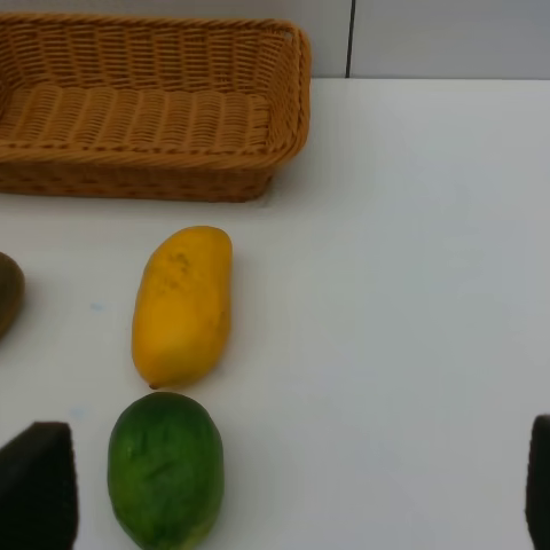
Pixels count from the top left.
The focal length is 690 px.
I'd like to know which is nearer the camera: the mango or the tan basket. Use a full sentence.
Between the mango and the tan basket, the one that comes first in depth is the mango.
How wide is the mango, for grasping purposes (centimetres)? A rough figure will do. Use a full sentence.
The span of the mango from edge to edge is 6 centimetres.
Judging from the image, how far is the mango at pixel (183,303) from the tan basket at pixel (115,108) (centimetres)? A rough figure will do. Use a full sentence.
Going straight from the mango to the tan basket covers 27 centimetres.
